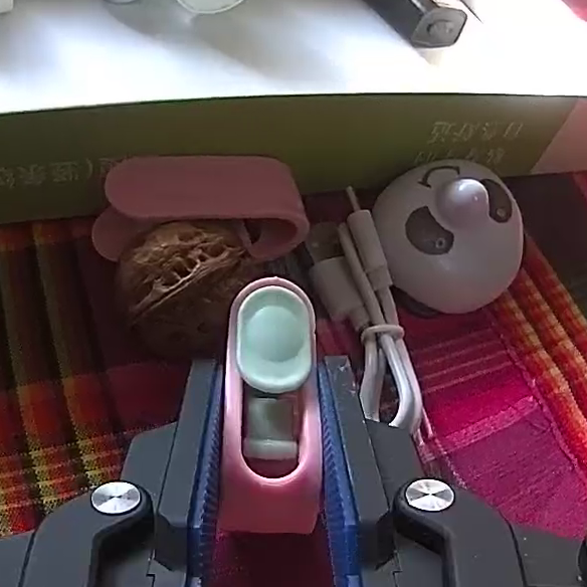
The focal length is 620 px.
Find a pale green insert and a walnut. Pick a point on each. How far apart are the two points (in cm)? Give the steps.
Pale green insert: pixel (267, 391), depth ≈ 11.0 cm
Walnut: pixel (179, 282), depth ≈ 12.0 cm
Difference across the image ≈ 2.6 cm
Depth difference = 12.0 − 11.0 = 1.0 cm
Distance = √(difference across the image² + depth difference²) = √(2.6² + 1.0²) = 2.8 cm
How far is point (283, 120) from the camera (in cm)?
14.3
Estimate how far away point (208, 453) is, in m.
0.09
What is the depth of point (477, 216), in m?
0.15
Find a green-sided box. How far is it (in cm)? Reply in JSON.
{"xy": [167, 160], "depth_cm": 13.9}
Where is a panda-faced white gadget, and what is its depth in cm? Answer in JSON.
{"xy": [453, 235], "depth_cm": 14.8}
